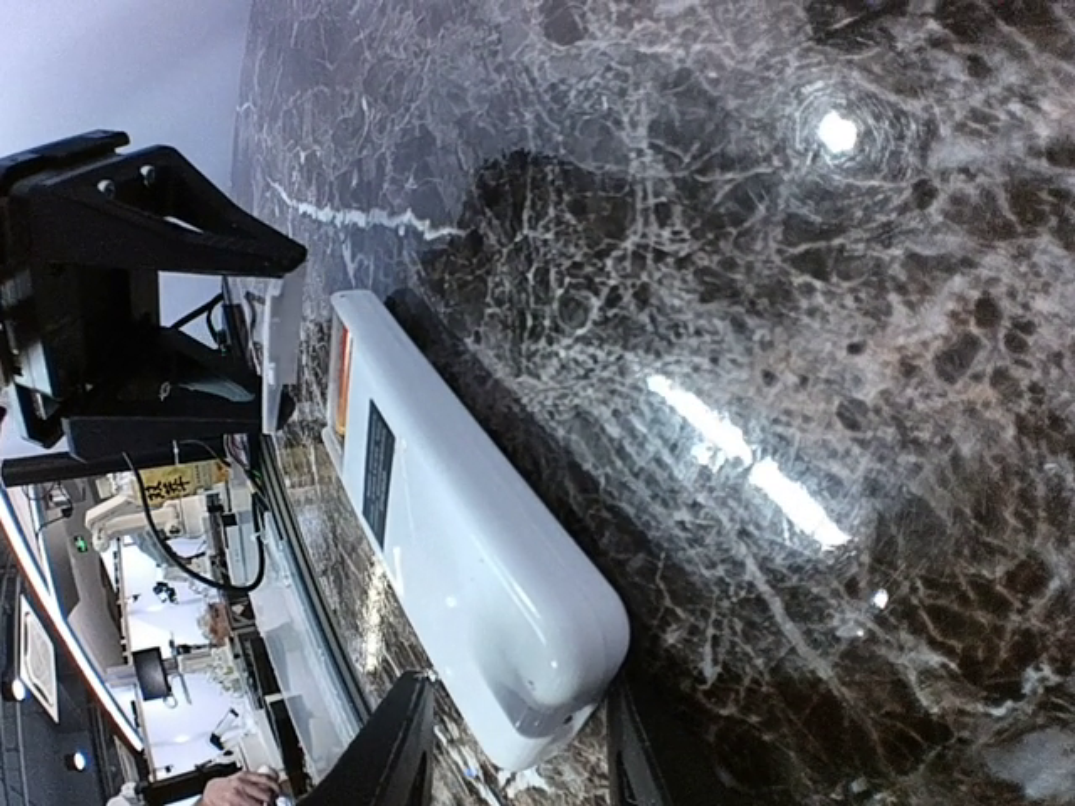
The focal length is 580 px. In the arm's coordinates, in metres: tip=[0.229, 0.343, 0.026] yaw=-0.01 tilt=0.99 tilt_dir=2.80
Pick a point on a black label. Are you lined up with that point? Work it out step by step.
Black label: pixel (378, 440)
Where the gripper would land if it went straight down: (523, 696)
Gap right in the picture ≈ -0.056 m
Gap up in the picture ≈ 0.036 m
Picture right, in the arm's axes = (cos(yaw), sin(yaw)) = (cos(-0.01), sin(-0.01)) = (1.000, -0.010)
Picture up, in the arm's axes = (-sin(yaw), cos(yaw)) = (0.010, 1.000)
Move = gap right · picture right + gap up · picture up = -0.056 · (1.000, -0.010) + 0.036 · (0.010, 1.000) = (-0.056, 0.037) m
Target = tip + move = (0.229, 0.343) + (-0.056, 0.037) = (0.173, 0.380) m
Length of the move = √((-0.056)² + 0.037²) = 0.067 m
Lined up (within 0.02 m)? 0.067 ≥ 0.02, so no
